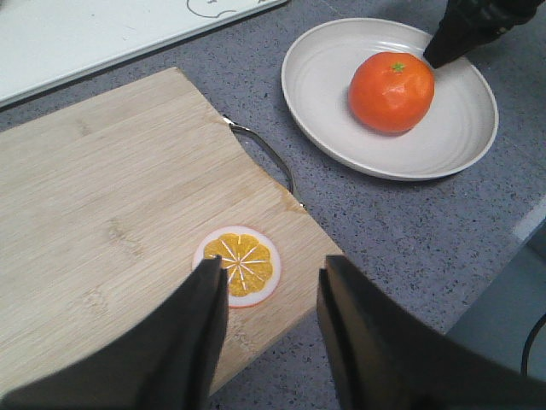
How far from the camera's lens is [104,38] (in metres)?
0.405

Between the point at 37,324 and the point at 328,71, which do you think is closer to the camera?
the point at 37,324

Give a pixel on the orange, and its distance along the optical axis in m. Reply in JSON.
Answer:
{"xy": [392, 90], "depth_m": 0.353}

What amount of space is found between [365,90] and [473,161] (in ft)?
0.352

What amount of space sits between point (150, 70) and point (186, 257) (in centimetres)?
20.2

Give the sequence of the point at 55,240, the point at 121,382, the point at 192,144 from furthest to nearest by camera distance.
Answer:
1. the point at 192,144
2. the point at 55,240
3. the point at 121,382

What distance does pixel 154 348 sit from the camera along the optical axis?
0.072 metres

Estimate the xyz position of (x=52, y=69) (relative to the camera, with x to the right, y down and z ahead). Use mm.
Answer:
(-197, -103, 375)

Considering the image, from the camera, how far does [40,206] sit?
0.945ft

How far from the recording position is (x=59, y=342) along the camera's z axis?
24.2 centimetres

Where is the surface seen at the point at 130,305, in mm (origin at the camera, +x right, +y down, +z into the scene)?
(-88, 73, 259)

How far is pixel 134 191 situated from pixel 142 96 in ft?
0.310

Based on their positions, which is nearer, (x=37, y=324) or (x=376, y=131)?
(x=37, y=324)

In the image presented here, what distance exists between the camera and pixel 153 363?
6.8cm

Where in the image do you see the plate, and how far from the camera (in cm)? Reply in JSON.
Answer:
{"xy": [316, 77], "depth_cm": 41.4}

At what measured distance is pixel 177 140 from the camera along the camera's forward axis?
1.092 ft

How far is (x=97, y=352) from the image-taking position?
0.072 meters

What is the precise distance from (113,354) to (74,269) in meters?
0.221

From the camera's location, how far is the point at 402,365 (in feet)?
0.218
